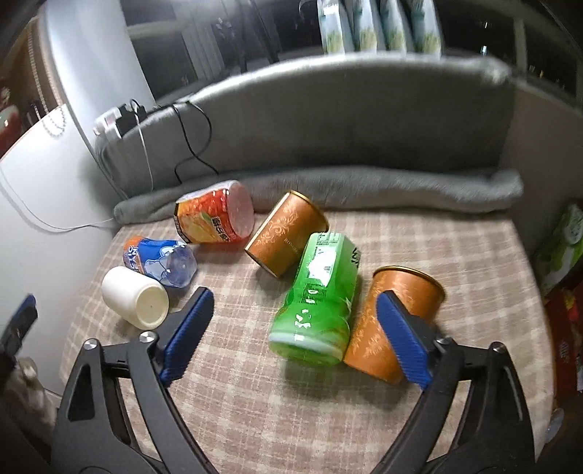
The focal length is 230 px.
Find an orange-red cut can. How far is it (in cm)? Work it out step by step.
Position in the image: (278, 244)
Edges: (258, 263), (313, 204)
Span in the image = √((313 − 258)² + (263 − 204)²) = 81 px
Real span ≈ 8.6 cm
Depth = focal length × real span ÷ span in the image = 230 × 8.6 ÷ 81 = 24.4 cm
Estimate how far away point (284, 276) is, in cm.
26.4
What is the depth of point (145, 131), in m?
0.33
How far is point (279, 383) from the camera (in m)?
0.17
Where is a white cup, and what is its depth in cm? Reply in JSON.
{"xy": [134, 295], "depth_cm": 21.3}
